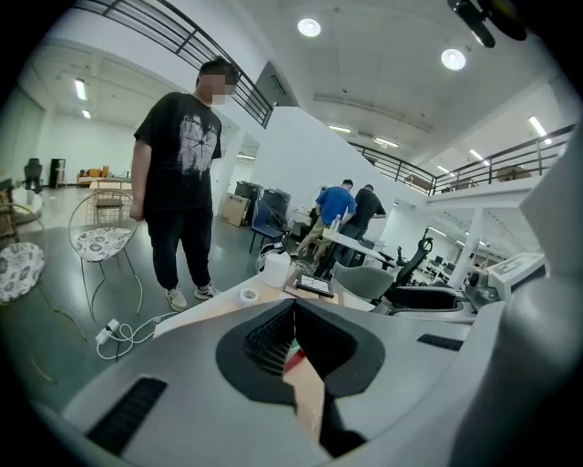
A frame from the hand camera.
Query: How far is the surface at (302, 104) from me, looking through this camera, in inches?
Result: 168.8 in.
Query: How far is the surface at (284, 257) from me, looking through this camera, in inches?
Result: 21.4 in.
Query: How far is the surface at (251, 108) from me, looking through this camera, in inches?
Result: 107.8 in.
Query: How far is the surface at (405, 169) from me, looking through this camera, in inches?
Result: 144.0 in.
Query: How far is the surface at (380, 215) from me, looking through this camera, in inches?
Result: 85.1 in.
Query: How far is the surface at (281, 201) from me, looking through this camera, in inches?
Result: 113.1 in.
